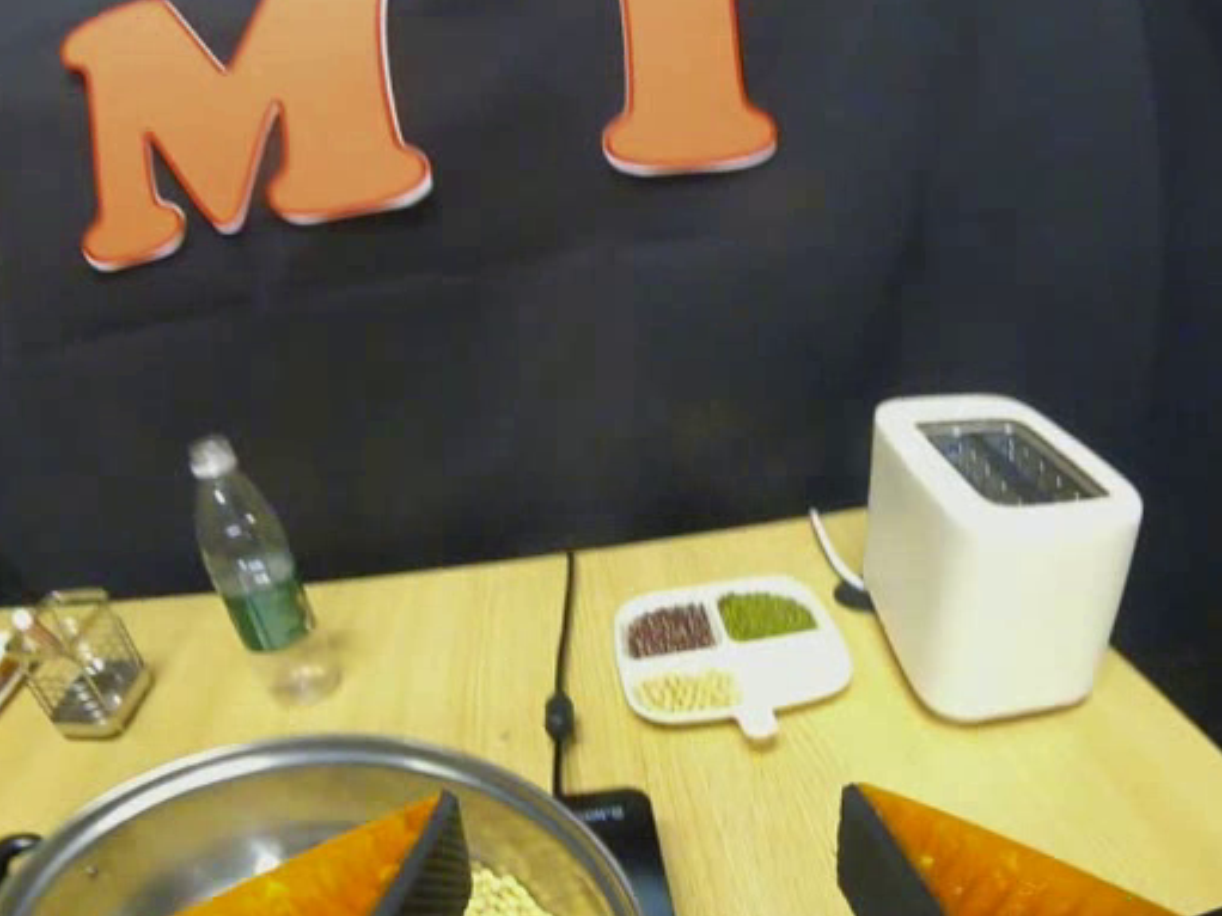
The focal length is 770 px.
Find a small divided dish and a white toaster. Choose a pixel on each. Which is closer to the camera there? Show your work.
Small divided dish: pixel (701, 668), depth ≈ 52.6 cm
White toaster: pixel (1000, 513), depth ≈ 38.7 cm
Comparison: 38.7 < 52.6
Answer: white toaster
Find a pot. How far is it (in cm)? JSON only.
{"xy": [223, 811], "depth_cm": 29.0}
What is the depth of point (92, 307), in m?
0.63
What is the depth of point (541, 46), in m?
0.60
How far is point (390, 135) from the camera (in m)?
0.61
